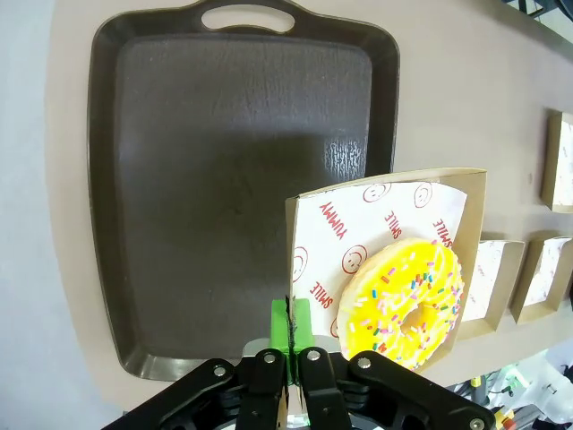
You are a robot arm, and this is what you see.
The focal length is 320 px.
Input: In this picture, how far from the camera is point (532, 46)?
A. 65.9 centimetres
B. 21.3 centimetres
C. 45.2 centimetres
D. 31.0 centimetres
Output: D
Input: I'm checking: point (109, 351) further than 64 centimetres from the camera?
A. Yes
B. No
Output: B
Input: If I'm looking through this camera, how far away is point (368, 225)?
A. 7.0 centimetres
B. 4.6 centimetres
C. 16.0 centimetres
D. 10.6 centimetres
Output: C
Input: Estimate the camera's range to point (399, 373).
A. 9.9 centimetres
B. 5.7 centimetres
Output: A
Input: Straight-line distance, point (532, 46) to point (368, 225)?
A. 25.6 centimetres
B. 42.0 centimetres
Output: B
